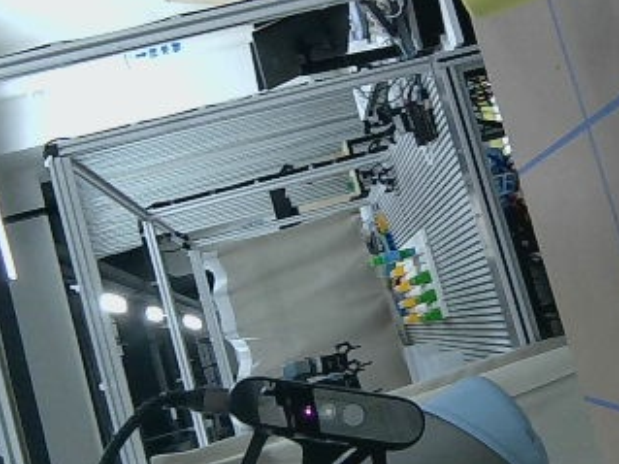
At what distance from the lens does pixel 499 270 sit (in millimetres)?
2154

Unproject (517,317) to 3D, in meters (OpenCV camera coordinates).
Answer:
(0.506, 0.208, 2.150)

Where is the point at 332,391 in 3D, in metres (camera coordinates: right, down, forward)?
(0.011, 0.072, 0.407)

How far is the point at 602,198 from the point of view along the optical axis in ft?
3.776

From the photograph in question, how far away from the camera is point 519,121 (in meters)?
1.444

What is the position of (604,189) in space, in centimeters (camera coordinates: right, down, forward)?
(38.3, -5.6, 113.4)

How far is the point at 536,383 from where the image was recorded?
201.7 centimetres

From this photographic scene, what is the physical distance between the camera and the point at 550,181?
136.3 centimetres

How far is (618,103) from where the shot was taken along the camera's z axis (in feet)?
3.330

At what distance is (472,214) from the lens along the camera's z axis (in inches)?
86.72

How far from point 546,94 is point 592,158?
16.0cm

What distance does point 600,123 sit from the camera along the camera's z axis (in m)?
1.087

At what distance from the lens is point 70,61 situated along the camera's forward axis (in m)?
1.551
